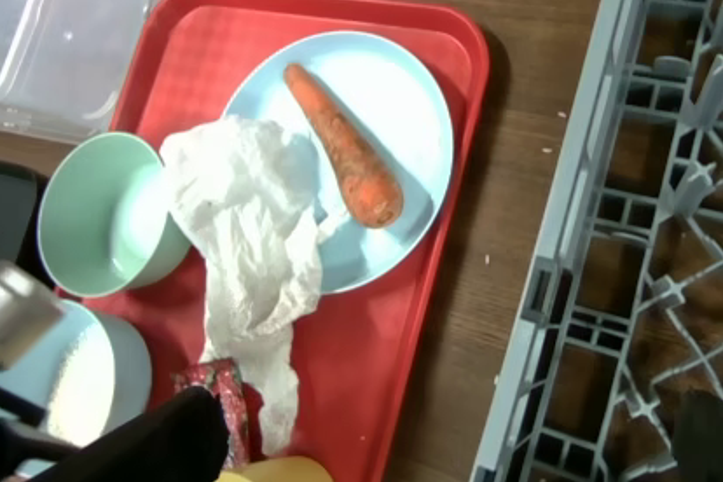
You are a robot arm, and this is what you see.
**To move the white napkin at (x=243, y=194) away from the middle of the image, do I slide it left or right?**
left

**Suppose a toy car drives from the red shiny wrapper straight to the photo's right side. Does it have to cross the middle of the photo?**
yes

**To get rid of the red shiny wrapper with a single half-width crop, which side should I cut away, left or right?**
left

